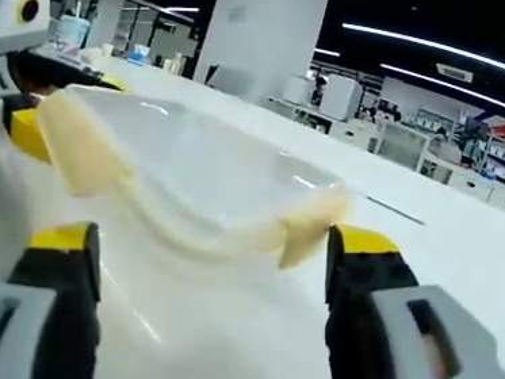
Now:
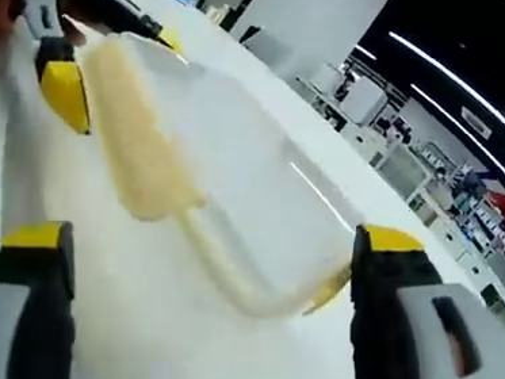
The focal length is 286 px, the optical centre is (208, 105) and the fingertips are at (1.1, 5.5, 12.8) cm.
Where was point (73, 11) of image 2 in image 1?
[28, 85]
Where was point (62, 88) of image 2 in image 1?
[29, 131]
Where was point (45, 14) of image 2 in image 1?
[1, 79]
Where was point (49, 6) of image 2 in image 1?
[3, 73]
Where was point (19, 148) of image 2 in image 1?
[2, 202]
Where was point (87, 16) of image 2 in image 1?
[39, 85]
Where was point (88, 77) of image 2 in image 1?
[45, 123]
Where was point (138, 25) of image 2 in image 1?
[81, 76]
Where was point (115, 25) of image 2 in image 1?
[62, 83]
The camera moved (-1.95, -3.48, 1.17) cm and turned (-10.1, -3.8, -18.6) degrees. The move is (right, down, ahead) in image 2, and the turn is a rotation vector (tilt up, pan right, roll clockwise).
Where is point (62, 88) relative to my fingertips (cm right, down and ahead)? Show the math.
Match in image 1: (29, 131)
Lens distortion: significant, but it mostly cancels in the depth
With the camera's turn undone = (29, 131) rotated by (10.1, 3.8, 18.6) degrees = (60, 27)
Parallax in y = 27 - 88 = -61 px
Pixels from centre = 27 - 105 = -78 px
Depth = (focal length * move down - pixels from centre * move ahead) / parallax = (286 * (-3.48) - (-78) * 1.17) / (-61) = (-995.28 - (-91.26)) / (-61) = -904.02 / (-61) = 14.8 cm
Right of the camera ≈ -8.3 cm
Down from the camera ≈ -0.9 cm
From the fingertips = (right, down, depth) - fingertips = (-8.3, -0.9, 14.8) - (1.1, 5.5, 12.8) = (-9.4, -6.4, 2.0) cm
Would the fingertips close on that exact spot? no
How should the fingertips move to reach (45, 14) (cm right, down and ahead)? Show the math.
Match in image 1: (1, 79)
Lens distortion: too large to triangulate
Depth ≈ 16.9 cm
Right of the camera ≈ -11.4 cm
Down from the camera ≈ -6.4 cm
From the fingertips = (right, down, depth) - fingertips = (-11.4, -6.4, 16.9) - (1.1, 5.5, 12.8) = (-12.5, -11.9, 4.1) cm
Would the fingertips close on that exact spot? no
